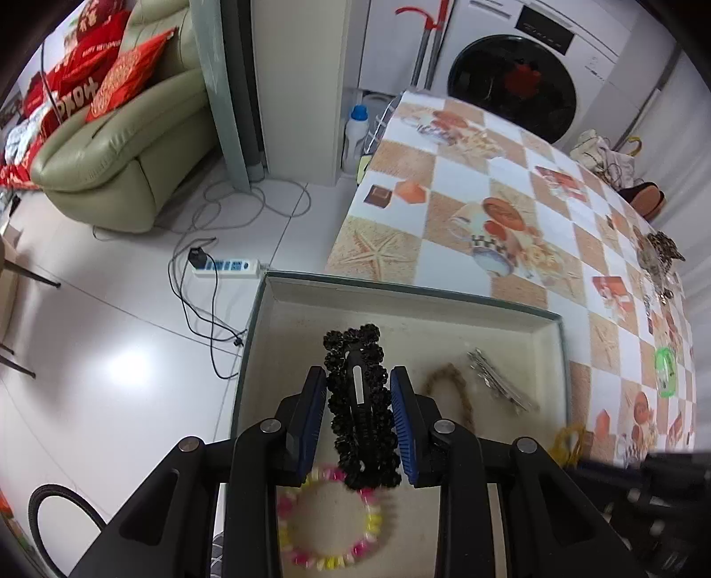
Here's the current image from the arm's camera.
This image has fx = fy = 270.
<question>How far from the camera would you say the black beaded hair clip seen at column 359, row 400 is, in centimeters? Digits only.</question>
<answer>11.5</answer>
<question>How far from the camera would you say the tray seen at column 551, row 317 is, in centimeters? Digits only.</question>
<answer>16.6</answer>
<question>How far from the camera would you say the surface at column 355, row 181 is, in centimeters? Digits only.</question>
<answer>100.8</answer>
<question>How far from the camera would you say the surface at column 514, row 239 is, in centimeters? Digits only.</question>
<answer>23.4</answer>
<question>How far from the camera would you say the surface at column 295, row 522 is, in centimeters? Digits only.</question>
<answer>12.1</answer>
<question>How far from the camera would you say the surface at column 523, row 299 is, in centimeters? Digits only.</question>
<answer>20.9</answer>
